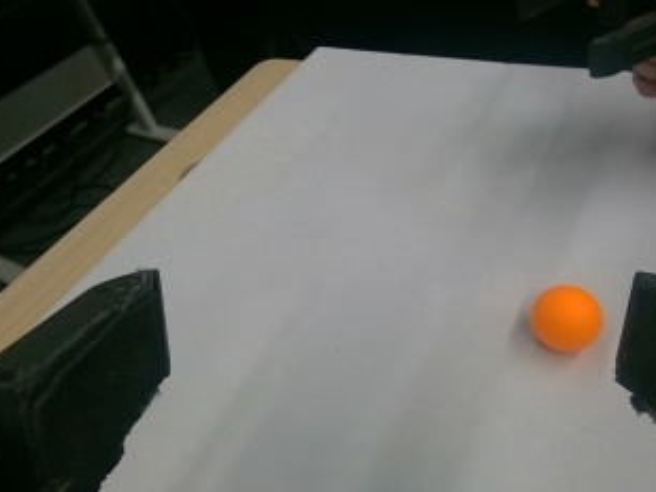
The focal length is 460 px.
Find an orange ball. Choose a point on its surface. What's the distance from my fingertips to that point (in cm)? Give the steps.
Where the fingertips would meet: at (390, 286), depth: about 11.4 cm
Orange ball: at (565, 314), depth: about 26.9 cm
Ahead = object depth - fingertip depth = 26.9 - 11.4 = 15.5 cm
Right of the fingertips: about 11.5 cm
Down from the fingertips: about 2.7 cm
Straight-line distance = sqrt(ahead^2 + right^2 + down^2) = sqrt(15.5^2 + 11.5^2 + 2.7^2) = 19.5 cm
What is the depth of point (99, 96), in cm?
207.0
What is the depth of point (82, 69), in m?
1.699
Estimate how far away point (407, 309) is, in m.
0.330
